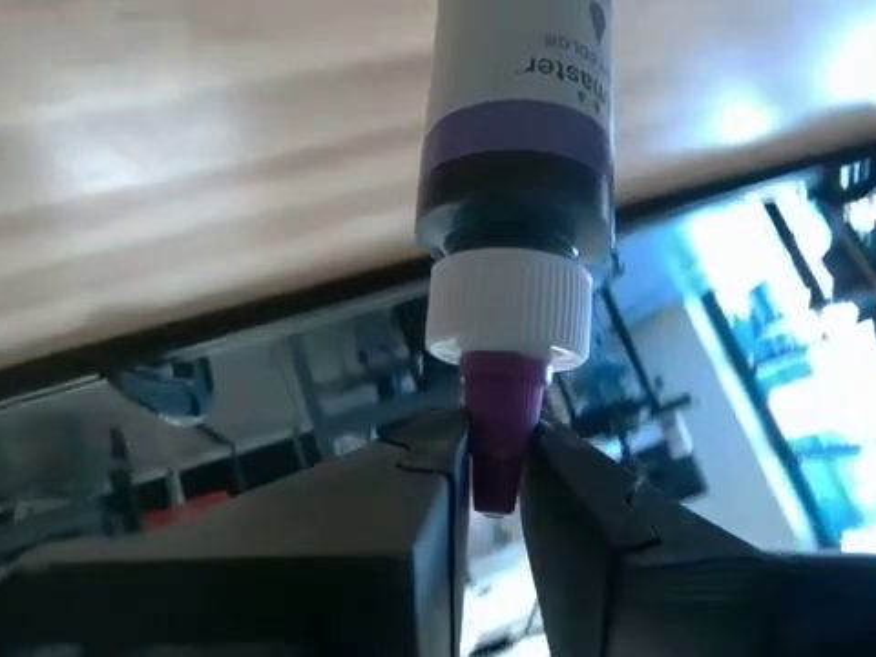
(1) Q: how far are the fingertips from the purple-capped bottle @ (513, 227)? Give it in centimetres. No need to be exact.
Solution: Around 4 centimetres
